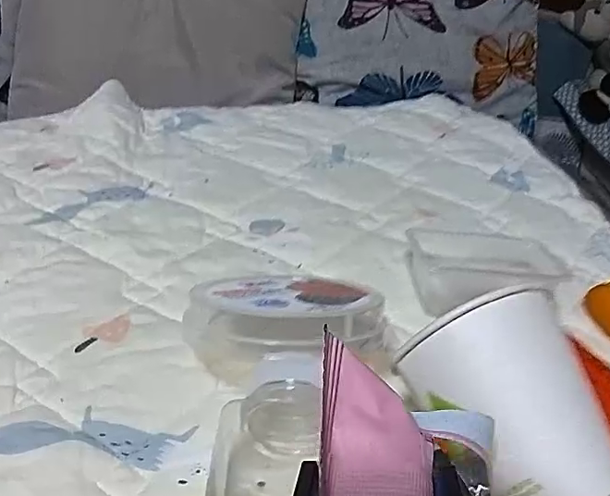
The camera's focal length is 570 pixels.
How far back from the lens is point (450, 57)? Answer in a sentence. The camera sees point (450, 57) at a depth of 112.1 centimeters.
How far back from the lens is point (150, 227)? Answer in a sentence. The camera sees point (150, 227) at a depth of 35.6 centimeters.
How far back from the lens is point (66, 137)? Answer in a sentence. The camera sees point (66, 137) at a depth of 46.1 centimeters.
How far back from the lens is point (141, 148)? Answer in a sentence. The camera sees point (141, 148) at a depth of 44.9 centimeters.
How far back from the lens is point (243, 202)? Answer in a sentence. The camera sees point (243, 202) at a depth of 39.0 centimeters.
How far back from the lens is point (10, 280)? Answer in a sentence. The camera sees point (10, 280) at a depth of 30.4 centimeters.
